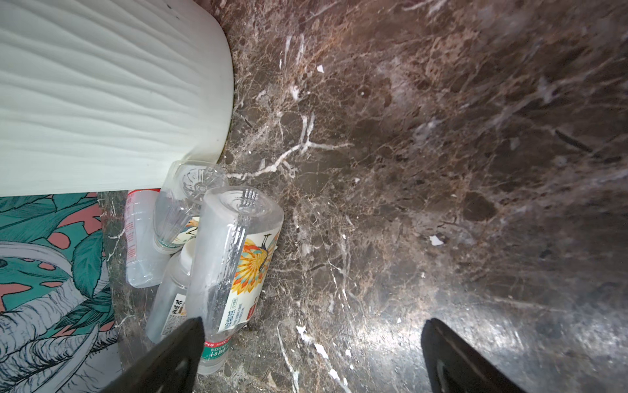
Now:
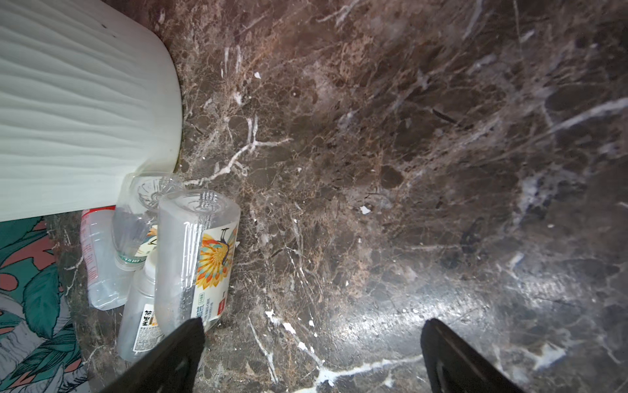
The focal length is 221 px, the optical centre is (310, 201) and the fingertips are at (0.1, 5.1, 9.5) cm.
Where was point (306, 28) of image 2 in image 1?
[388, 17]
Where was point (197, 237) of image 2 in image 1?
[238, 241]
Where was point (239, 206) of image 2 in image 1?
[282, 210]
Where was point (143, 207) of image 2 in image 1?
[185, 195]
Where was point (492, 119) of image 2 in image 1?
out of view
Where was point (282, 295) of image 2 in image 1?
[318, 313]
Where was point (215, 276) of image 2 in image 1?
[250, 282]
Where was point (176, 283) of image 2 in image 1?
[211, 283]
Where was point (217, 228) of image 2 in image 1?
[260, 233]
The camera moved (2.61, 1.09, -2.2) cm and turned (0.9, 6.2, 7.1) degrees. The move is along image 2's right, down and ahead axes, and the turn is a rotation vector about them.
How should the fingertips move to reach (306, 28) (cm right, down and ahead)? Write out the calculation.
Same point in image 1: (388, 17)
Lens distortion: small
Corrected for the turn = (388, 17) rotated by (-0.9, -6.2, -7.1) degrees = (339, 21)
Disparity in x = 339 - 306 = 33 px
Pixels from centre = 339 - 310 = 29 px
Depth = (focal length * move right - pixels from centre * move ahead) / disparity = (221 * 2.61 - 29 * (-2.2)) / 33 = (576.81 - (-63.8)) / 33 = 640.61 / 33 = 19.4 cm
Right of the camera: about -0.4 cm
Down from the camera: about -14.3 cm
From the fingertips = (right, down, depth) - fingertips = (-0.4, -14.3, 19.4) - (0.1, 5.1, 9.5) = (-0.5, -19.4, 9.9) cm
Between the fingers? no
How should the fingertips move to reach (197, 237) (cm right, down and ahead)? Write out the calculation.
Same point in image 1: (238, 241)
Lens distortion: small
Corrected for the turn = (238, 241) rotated by (-0.9, -6.2, -7.1) degrees = (216, 257)
Disparity in y = 257 - 237 = 20 px
Pixels from centre = 257 - 201 = 56 px
Depth = (focal length * move down - pixels from centre * move ahead) / disparity = (221 * 1.09 - 56 * (-2.2)) / 20 = (240.89 - (-123.2)) / 20 = 364.09 / 20 = 18.2 cm
Right of the camera: about -9.4 cm
Down from the camera: about 2.8 cm
From the fingertips = (right, down, depth) - fingertips = (-9.4, 2.8, 18.2) - (0.1, 5.1, 9.5) = (-9.5, -2.3, 8.7) cm
Between the fingers? no
